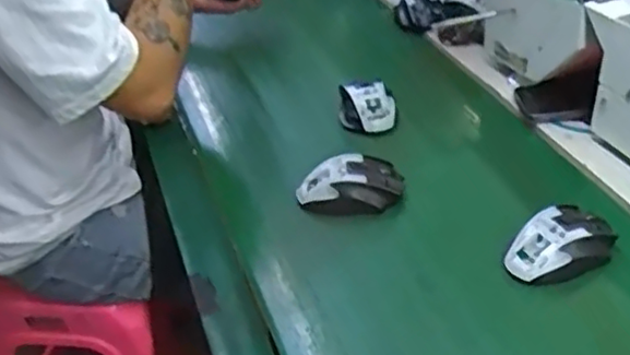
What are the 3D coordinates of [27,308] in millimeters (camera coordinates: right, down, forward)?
(-457, 214, 1138)

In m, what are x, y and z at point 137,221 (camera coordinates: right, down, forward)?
(-0.265, 0.069, 1.067)

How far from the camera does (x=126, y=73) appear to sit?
2.967 feet

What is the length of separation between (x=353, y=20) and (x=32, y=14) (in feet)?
1.95

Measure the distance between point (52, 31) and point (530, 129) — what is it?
1.930ft

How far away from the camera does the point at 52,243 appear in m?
1.03

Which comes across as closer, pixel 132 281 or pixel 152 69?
pixel 152 69

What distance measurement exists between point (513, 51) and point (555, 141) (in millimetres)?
167

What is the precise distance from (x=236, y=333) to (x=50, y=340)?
0.68 metres

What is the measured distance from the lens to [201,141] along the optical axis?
993 mm

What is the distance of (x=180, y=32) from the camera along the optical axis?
955 millimetres

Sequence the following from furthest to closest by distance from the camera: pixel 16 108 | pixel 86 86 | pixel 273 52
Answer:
pixel 273 52, pixel 16 108, pixel 86 86

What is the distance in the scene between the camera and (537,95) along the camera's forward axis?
0.91m

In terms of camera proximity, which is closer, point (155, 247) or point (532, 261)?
point (532, 261)

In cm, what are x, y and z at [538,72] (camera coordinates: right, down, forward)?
(30.1, -13.9, 91.0)

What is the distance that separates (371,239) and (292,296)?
0.13 metres

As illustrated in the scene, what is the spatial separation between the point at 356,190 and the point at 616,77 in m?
0.32

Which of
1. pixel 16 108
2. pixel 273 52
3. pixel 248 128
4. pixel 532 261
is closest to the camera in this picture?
pixel 532 261

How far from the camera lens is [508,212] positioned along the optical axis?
2.480ft

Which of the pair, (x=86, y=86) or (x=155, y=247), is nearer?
(x=86, y=86)

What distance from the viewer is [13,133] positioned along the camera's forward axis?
998 mm

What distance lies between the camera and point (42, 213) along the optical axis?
1.02 metres

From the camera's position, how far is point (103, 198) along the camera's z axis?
3.493ft
